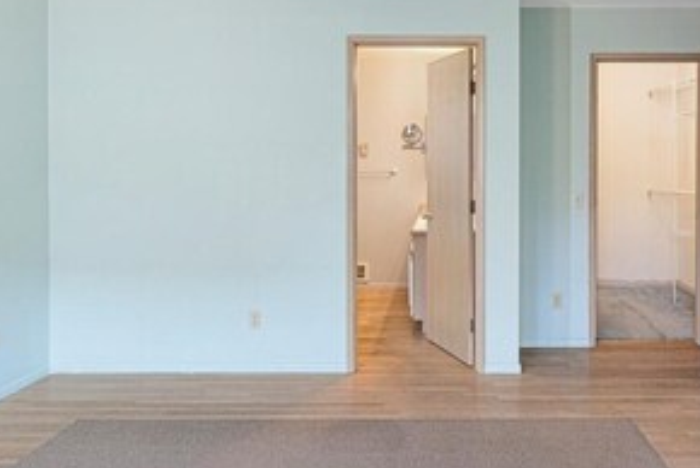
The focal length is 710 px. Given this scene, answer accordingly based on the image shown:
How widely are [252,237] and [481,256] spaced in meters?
1.41

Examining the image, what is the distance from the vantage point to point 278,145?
14.5 feet

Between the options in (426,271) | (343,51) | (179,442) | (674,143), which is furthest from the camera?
(674,143)

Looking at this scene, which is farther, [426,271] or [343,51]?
[426,271]

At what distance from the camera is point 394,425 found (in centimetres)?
354

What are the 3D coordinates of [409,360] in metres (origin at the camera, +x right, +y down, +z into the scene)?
(0.42, 0.84, 4.73)

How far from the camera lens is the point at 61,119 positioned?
457cm

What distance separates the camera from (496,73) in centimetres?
423

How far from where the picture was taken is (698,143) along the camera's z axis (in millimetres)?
4903

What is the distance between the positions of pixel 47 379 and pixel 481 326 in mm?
2616

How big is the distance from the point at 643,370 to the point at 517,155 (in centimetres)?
158

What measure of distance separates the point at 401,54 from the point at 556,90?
2724 millimetres

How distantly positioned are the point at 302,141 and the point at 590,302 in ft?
7.70

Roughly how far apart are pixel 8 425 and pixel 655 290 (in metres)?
5.97

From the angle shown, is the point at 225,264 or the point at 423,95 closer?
the point at 225,264

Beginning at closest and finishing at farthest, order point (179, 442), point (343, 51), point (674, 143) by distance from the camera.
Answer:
point (179, 442) → point (343, 51) → point (674, 143)

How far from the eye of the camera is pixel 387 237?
7.55m

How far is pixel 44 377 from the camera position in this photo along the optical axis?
15.0 feet

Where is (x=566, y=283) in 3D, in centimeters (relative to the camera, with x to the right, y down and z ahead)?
(158, 36, 501)

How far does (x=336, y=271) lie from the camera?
14.5 ft

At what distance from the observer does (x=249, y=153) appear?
4460 millimetres

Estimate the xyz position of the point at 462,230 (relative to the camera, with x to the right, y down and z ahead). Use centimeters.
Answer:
(75, -2, 456)

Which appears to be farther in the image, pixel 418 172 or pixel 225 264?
pixel 418 172
